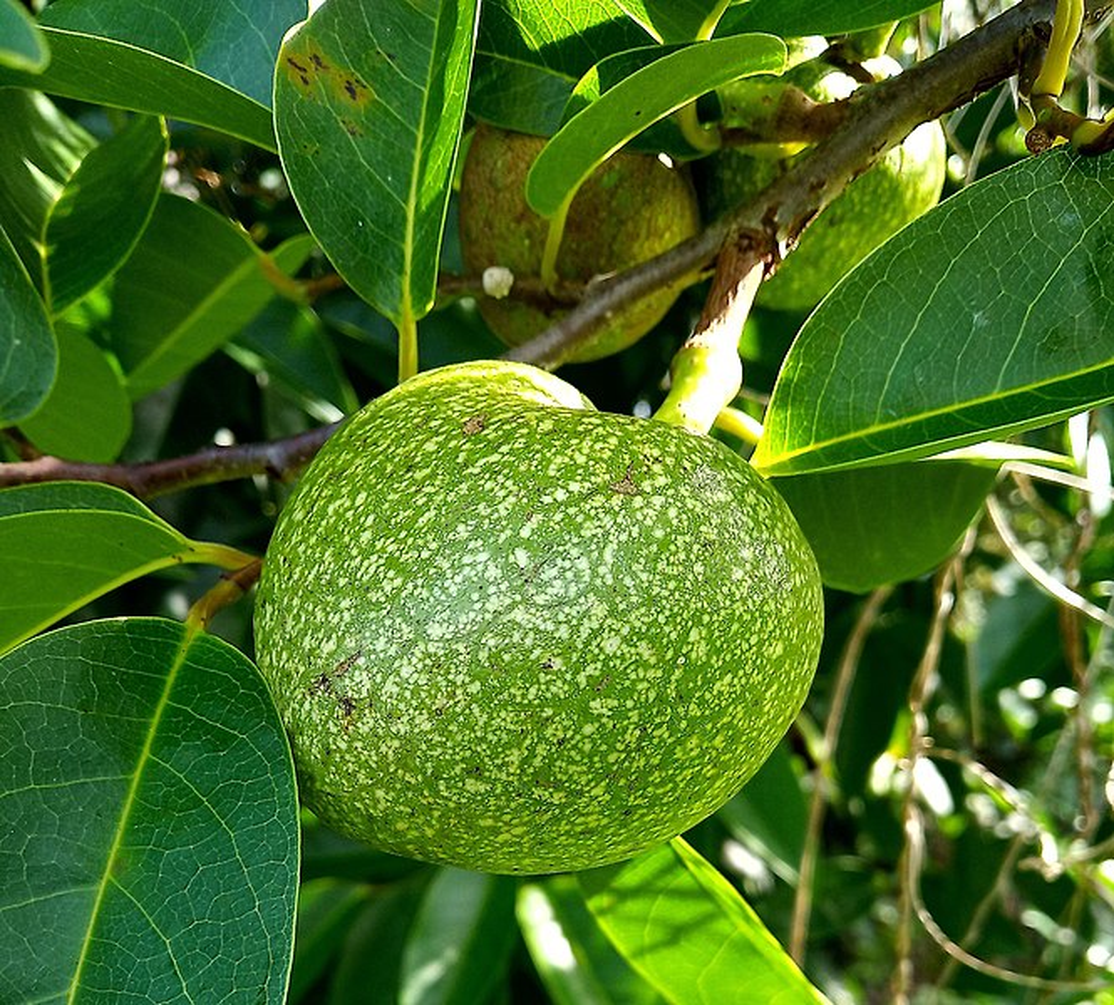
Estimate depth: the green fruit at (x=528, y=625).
28.6 centimeters, roughly.

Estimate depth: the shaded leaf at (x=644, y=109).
33.5 centimeters, roughly.

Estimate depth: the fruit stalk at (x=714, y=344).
34.1 centimeters, roughly.

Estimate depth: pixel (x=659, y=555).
29.2 centimeters, roughly.

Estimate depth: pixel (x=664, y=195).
39.6 centimeters, roughly.

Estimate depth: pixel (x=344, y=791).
30.2 centimeters, roughly.

